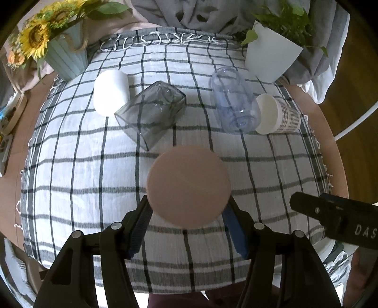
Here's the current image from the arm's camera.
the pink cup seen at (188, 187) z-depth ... 0.082 m
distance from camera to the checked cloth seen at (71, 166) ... 0.189 m
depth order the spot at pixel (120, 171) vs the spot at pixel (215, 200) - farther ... the spot at pixel (120, 171)
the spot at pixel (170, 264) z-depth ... 0.159 m
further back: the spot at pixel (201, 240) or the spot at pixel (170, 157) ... the spot at pixel (201, 240)
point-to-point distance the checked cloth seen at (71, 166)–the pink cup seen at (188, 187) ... 0.226 m
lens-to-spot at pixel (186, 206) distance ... 0.080 m
